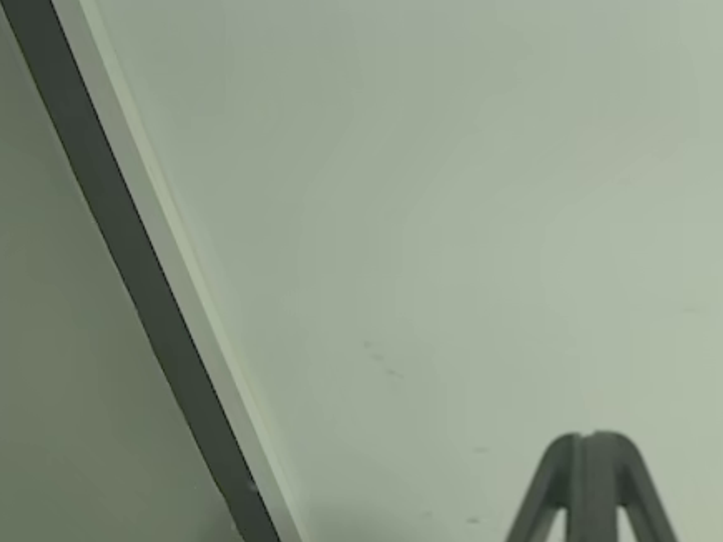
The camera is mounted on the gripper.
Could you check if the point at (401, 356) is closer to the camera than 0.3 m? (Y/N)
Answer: N
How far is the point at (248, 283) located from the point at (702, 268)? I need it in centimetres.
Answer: Around 37.4 cm
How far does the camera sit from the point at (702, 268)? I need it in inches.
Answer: Around 23.5 in
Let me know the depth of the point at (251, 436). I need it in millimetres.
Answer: Around 792 mm
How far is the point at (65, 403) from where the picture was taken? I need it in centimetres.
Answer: Around 71.2 cm
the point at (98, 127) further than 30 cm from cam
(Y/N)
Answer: Y
